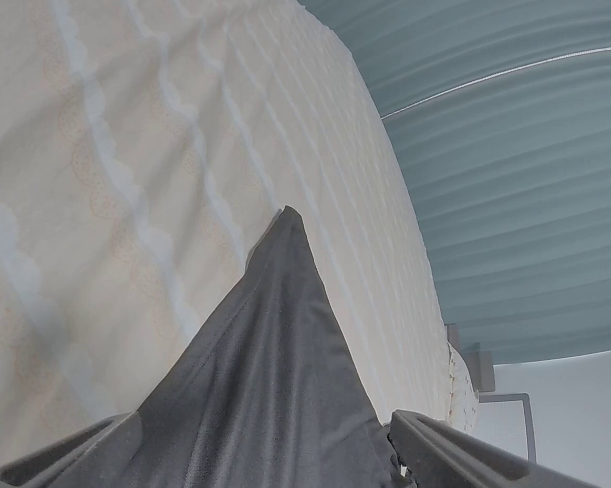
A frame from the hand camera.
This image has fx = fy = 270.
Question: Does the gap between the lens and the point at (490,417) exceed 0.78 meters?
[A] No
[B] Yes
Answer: B

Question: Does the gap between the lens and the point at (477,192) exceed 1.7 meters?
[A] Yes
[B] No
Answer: B

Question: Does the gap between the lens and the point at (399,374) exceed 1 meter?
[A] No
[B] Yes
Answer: A

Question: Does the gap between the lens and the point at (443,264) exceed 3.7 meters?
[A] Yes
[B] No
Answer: B

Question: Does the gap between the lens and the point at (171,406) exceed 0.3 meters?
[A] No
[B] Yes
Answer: A

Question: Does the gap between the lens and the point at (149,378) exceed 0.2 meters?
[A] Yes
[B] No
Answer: B

